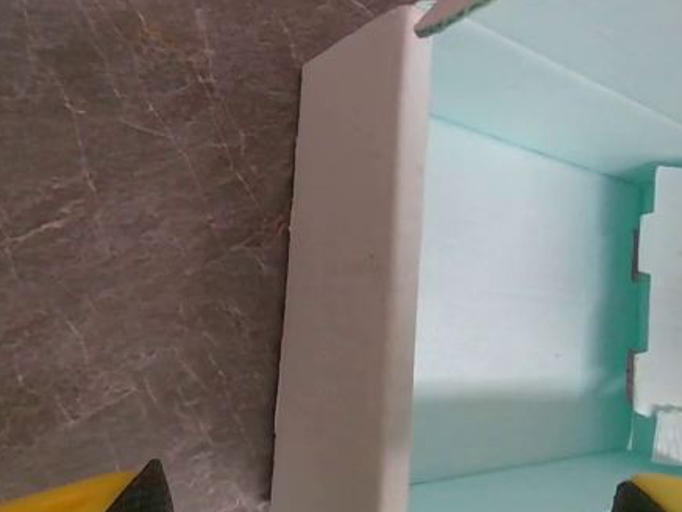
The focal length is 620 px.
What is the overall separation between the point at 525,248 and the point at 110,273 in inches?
4.70

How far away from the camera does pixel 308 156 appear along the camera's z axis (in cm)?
13.5

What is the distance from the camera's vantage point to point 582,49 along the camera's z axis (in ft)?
0.389

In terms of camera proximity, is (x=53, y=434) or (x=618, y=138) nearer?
(x=53, y=434)

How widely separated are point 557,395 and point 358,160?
12.0cm

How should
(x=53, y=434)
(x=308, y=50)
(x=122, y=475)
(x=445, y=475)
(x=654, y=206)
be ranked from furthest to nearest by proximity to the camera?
(x=654, y=206), (x=445, y=475), (x=308, y=50), (x=53, y=434), (x=122, y=475)

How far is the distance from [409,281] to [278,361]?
0.045m

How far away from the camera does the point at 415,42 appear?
10.9 cm

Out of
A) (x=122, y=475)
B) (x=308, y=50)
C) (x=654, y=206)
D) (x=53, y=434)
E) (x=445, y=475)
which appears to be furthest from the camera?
(x=654, y=206)

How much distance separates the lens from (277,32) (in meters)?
0.140

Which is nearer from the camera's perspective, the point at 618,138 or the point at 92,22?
the point at 92,22

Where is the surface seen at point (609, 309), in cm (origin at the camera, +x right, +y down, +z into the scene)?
(9.4, 1.9, 20.8)

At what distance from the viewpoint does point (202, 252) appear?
0.129 m

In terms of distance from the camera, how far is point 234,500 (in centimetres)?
13.1

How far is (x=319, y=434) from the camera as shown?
0.393ft

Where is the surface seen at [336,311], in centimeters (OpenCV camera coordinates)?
(-0.1, 1.1, 11.8)

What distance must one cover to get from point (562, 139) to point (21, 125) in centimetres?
13.4

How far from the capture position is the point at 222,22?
5.24 inches

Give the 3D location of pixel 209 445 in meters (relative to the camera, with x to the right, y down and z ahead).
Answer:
(-0.027, 0.040, 0.129)

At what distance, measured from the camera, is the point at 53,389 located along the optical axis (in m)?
0.112

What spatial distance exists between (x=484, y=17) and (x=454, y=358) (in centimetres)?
9.3

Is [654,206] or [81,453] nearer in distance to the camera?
[81,453]

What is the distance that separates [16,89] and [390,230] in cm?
7.0
